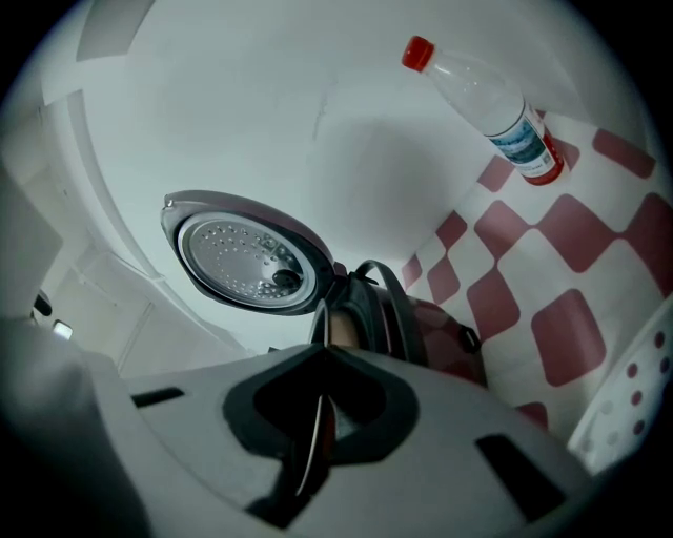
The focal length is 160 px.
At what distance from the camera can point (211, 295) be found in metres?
0.289

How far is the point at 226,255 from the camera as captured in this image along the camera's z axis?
0.219 m

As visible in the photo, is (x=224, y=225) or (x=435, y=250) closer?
(x=224, y=225)

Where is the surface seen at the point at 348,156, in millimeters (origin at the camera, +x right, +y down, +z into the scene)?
(32, -198, 244)

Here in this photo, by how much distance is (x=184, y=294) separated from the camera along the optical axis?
1039 mm

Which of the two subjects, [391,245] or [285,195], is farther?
[391,245]

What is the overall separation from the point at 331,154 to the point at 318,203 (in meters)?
0.104

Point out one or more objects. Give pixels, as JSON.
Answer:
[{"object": "clear red-capped plastic bottle", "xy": [495, 106]}]

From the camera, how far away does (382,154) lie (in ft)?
0.761

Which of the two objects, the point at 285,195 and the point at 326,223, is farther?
the point at 326,223

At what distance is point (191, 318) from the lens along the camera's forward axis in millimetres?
1471

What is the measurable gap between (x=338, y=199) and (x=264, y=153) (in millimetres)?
174

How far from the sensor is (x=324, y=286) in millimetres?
237

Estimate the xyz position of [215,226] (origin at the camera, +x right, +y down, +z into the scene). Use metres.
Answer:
(-0.148, -0.054, 0.175)

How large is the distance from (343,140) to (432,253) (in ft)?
0.942

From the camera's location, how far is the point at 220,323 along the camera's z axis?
4.797ft

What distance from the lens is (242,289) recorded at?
11.40 inches

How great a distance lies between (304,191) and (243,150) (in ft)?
0.507
